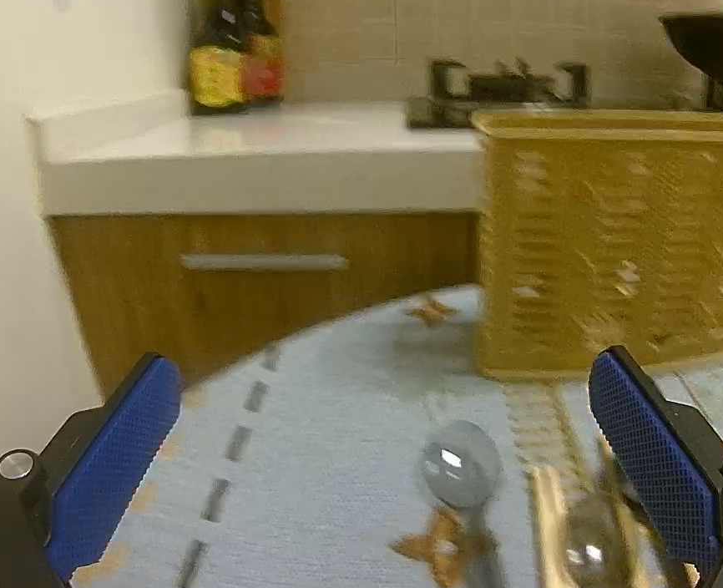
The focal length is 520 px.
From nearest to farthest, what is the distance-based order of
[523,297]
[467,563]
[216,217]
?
[467,563], [523,297], [216,217]

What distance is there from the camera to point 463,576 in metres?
0.18

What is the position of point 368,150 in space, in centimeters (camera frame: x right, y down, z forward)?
(0.5, -10.7, 37.4)

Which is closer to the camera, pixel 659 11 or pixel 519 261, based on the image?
pixel 519 261

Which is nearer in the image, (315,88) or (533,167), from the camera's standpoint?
(533,167)

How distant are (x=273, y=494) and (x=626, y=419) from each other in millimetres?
183

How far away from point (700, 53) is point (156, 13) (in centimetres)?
80.9

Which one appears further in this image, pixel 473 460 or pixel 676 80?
pixel 676 80

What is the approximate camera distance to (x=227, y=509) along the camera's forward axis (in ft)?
0.73

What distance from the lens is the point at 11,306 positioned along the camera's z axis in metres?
0.39

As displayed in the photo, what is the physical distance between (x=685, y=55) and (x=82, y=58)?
843 millimetres

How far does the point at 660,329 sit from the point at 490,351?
0.336 feet

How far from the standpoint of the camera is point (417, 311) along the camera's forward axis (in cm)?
38.0

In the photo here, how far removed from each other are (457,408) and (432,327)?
0.296 feet

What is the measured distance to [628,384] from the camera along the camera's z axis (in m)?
0.09

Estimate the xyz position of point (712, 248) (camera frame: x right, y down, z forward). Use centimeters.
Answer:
(19.4, -1.8, 23.6)

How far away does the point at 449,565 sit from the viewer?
0.19m

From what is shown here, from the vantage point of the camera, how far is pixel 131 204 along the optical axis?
41.2 cm

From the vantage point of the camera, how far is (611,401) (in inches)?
3.84

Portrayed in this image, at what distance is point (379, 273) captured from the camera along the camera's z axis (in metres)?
0.43

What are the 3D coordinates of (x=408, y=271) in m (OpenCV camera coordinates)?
(0.039, -0.018, 0.424)

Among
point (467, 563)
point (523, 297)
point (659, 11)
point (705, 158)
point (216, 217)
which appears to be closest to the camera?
point (467, 563)

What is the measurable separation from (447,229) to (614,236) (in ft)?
0.57
